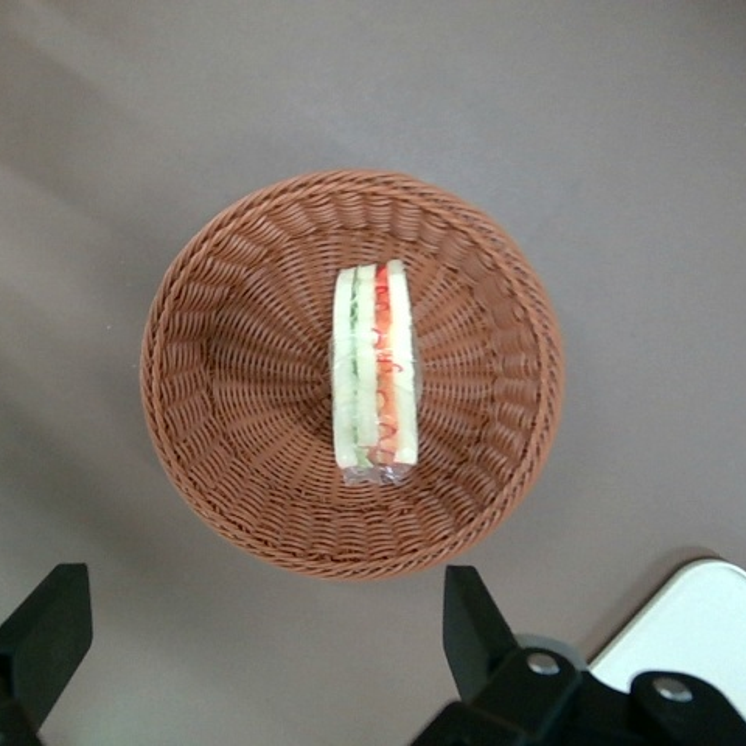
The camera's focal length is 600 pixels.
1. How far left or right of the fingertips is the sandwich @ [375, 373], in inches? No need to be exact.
Right 2 in.
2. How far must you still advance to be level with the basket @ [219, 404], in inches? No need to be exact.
12 in.
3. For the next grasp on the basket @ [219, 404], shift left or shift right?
Left.
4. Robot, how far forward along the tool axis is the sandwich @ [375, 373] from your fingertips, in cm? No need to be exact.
22 cm.
